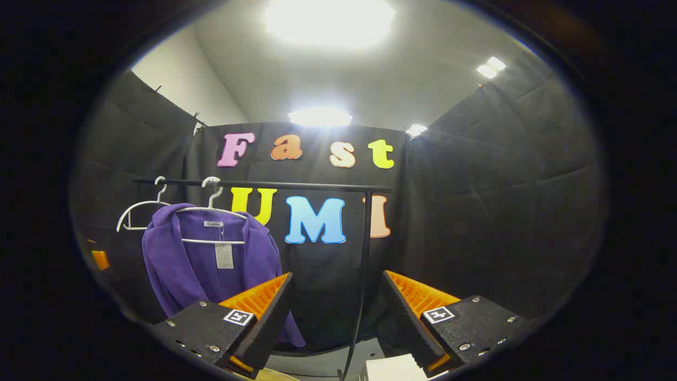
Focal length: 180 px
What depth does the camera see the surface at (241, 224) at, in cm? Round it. The surface at (241, 224) is at a depth of 42cm.
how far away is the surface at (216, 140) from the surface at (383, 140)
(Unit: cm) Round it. As the crow flies, the surface at (383, 140) to the surface at (216, 140) is 136cm.
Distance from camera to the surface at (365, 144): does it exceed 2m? No
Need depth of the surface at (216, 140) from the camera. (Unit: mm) Measured from the camera, the surface at (216, 140) is 1113mm away.
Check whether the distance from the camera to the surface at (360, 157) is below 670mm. No
